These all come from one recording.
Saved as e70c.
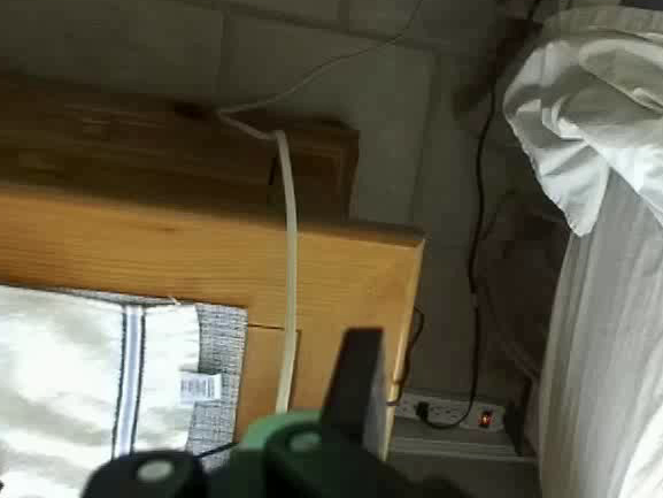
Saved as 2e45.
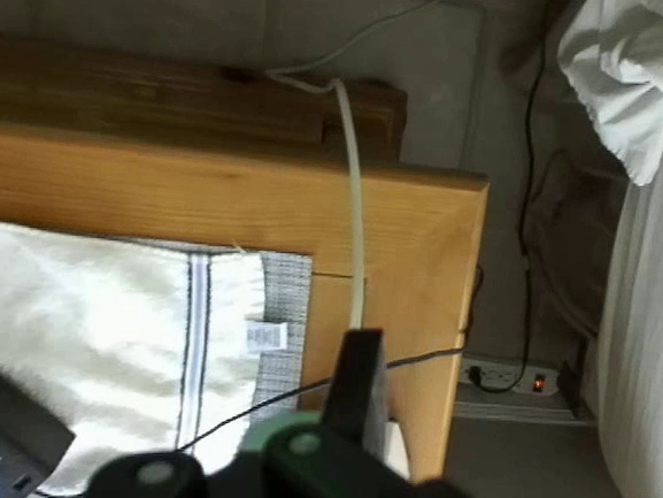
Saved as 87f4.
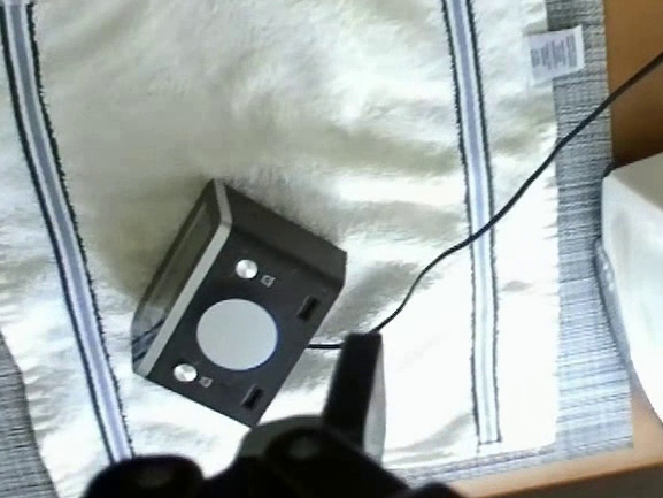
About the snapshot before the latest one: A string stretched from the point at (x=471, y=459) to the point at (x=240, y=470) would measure 1.2 m.
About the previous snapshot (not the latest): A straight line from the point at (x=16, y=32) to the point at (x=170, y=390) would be 0.9 m long.
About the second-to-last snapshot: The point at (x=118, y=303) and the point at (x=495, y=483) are 0.7 m apart.
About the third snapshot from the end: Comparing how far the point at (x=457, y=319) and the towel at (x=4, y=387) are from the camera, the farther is the point at (x=457, y=319).
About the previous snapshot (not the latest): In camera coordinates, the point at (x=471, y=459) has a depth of 1.3 m.
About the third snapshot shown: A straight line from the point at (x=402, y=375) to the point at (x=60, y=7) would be 0.3 m long.
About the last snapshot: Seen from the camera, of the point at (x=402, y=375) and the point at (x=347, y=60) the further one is the point at (x=402, y=375).
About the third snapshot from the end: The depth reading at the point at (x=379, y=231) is 0.7 m.
